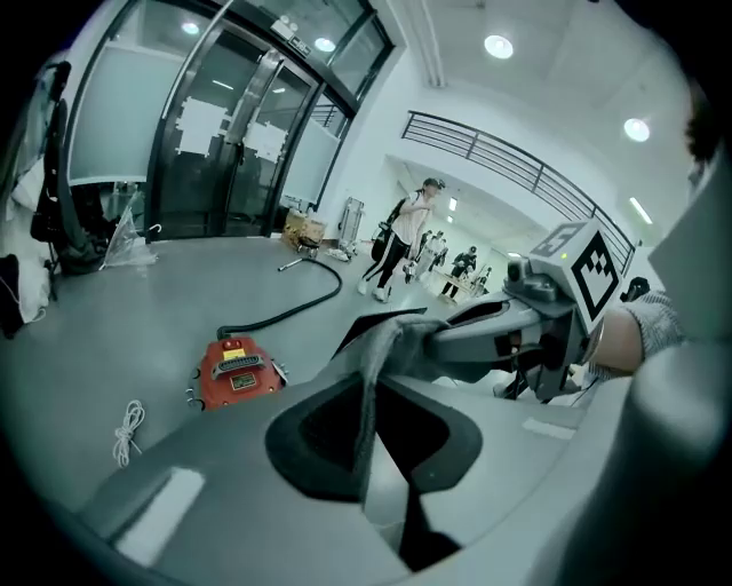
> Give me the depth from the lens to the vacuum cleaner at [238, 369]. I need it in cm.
Around 38.2 centimeters
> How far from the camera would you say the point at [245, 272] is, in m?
Around 1.469 meters
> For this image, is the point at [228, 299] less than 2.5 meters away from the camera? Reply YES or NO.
YES
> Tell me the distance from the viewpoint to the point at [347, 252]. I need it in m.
Around 3.405 meters
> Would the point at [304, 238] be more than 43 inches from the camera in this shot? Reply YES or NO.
YES
